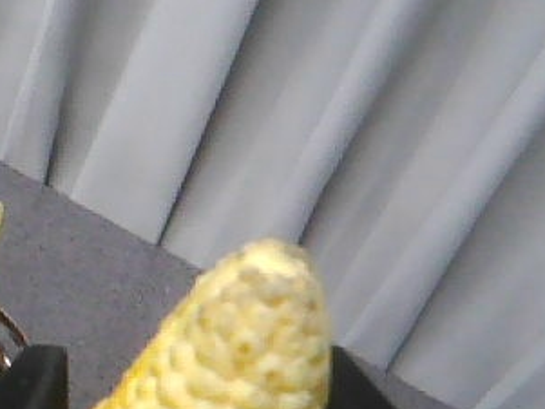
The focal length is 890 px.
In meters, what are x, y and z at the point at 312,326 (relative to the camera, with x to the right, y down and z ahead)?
(0.005, 0.014, 0.104)

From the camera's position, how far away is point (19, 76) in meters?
0.85

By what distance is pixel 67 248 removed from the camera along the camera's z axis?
83.0 cm

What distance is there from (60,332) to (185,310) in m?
0.67

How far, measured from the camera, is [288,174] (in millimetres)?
802

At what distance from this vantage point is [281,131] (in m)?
0.81

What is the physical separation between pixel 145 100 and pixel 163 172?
73 millimetres

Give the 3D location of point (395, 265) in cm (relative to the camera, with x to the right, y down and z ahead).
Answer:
(10.9, 5.4, 80.9)

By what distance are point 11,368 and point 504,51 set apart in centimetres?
64.8

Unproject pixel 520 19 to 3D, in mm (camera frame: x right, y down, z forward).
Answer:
(184, -139, 689)

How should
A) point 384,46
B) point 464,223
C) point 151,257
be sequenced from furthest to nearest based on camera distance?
1. point 151,257
2. point 464,223
3. point 384,46

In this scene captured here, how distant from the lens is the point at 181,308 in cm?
11.0

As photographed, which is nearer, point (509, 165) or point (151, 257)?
point (509, 165)

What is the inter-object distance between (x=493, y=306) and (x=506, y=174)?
0.15 m

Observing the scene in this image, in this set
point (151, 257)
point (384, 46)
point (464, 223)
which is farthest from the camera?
point (151, 257)

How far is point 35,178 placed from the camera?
34.86 inches

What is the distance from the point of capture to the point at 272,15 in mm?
749

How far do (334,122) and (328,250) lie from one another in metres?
0.16

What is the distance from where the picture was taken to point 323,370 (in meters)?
0.10

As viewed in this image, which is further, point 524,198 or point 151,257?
point 151,257

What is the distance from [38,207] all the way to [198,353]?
78.8cm

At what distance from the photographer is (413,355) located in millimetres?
863

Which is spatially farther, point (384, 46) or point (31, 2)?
point (31, 2)
